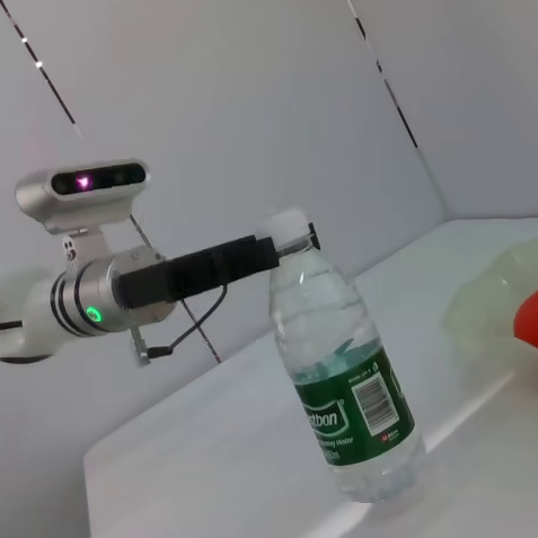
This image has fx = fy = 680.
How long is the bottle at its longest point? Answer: 7.0 in.
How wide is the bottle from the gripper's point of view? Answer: 2.2 in.
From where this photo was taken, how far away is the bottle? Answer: 15.1 in.
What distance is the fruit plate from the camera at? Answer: 21.5 in.
